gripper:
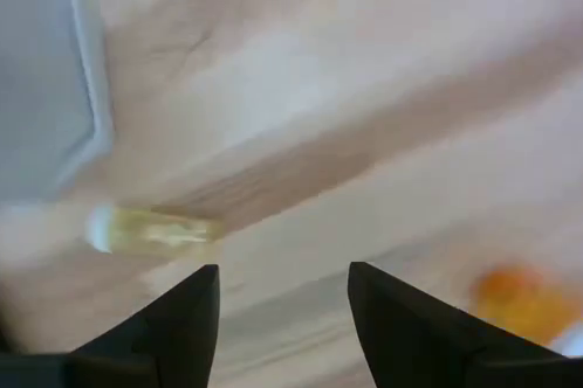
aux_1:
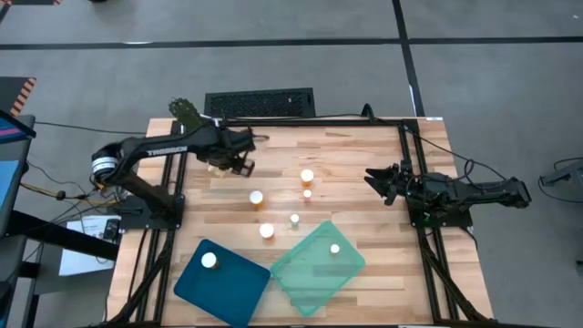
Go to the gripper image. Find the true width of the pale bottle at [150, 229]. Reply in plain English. 0.028 metres
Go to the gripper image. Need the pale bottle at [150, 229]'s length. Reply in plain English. around 0.079 metres
